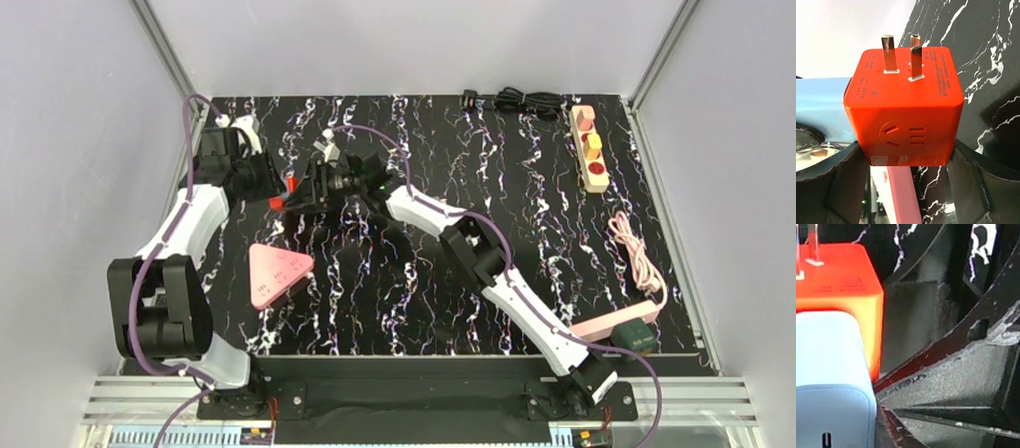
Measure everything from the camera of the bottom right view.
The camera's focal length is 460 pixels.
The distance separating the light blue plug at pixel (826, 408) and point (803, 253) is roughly 8.7 cm.
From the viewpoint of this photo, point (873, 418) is 12.3 cm away.
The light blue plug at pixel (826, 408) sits 12.1 cm from the camera.
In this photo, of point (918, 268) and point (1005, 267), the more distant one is point (918, 268).
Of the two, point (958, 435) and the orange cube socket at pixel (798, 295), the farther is point (958, 435).
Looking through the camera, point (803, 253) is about 18.5 cm away.
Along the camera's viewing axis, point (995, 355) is 17.2 cm out.
